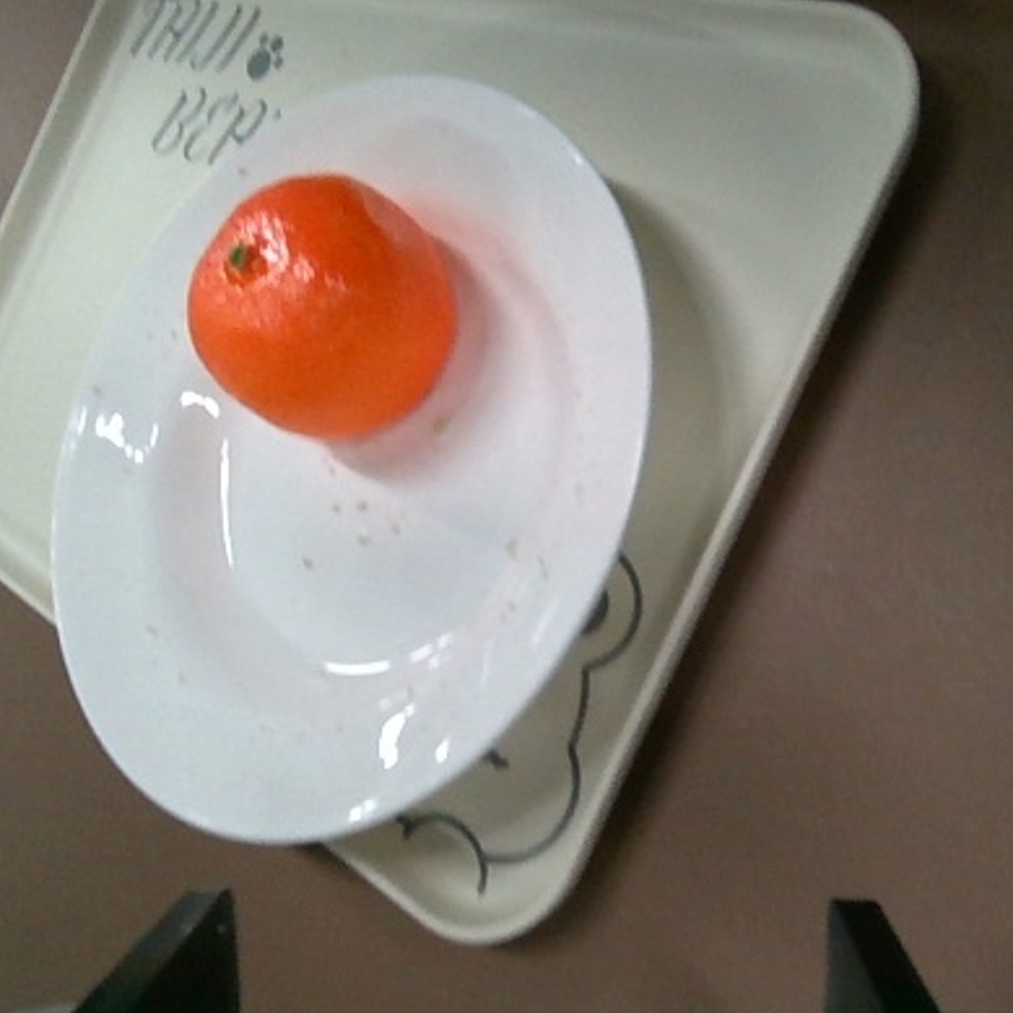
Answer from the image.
What is the depth value of the plate at [393, 629]? Answer: ~29.0 cm
What does the orange at [323, 305] measure across? Answer: ~6.9 cm
